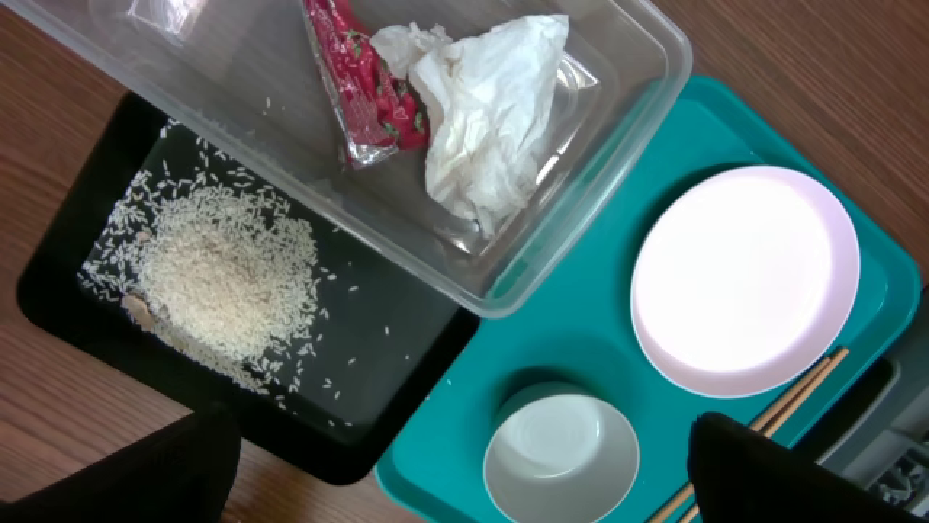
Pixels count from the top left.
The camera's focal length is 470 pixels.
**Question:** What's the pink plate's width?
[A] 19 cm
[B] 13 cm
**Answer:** [A]

